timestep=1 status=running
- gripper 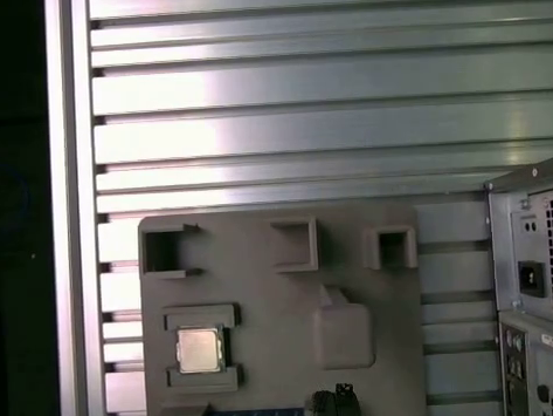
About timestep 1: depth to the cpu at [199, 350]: 0.349 m.
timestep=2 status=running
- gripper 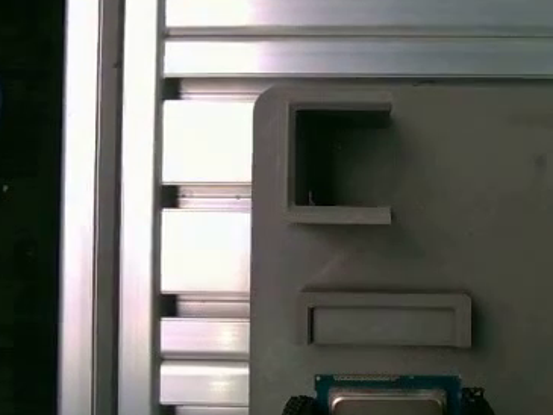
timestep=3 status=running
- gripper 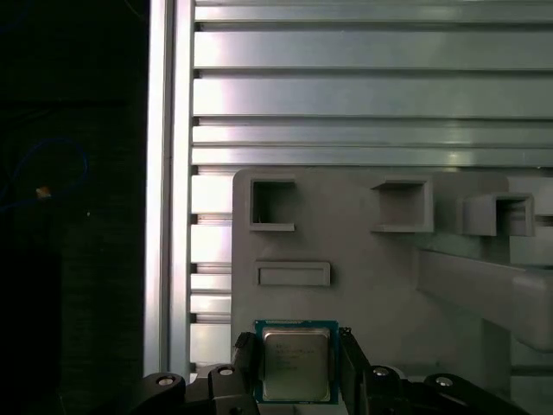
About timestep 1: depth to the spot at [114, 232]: 0.383 m.
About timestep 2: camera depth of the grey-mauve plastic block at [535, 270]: 0.201 m.
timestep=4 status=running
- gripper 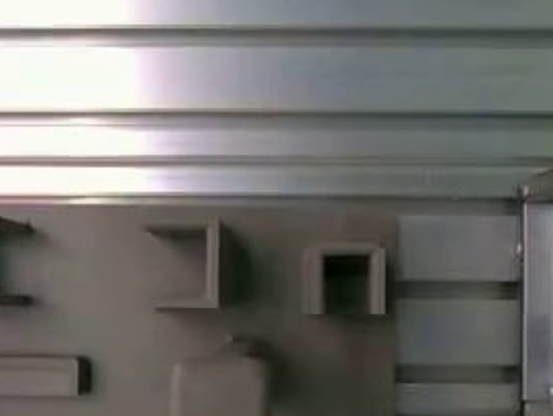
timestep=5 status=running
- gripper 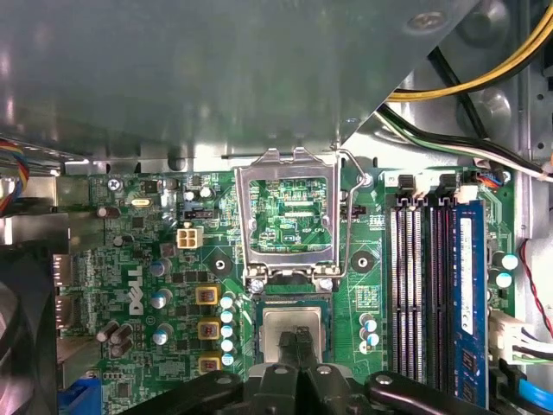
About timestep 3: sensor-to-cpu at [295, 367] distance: 0.146 m.
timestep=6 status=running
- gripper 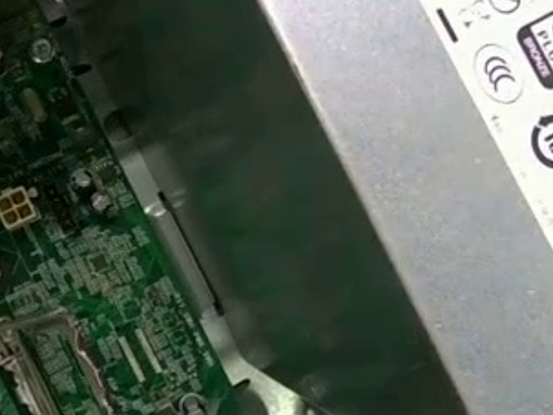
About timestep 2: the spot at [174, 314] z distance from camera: 0.230 m.
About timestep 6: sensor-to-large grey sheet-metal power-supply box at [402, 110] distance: 0.092 m.
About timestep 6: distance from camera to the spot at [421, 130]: 0.092 m.
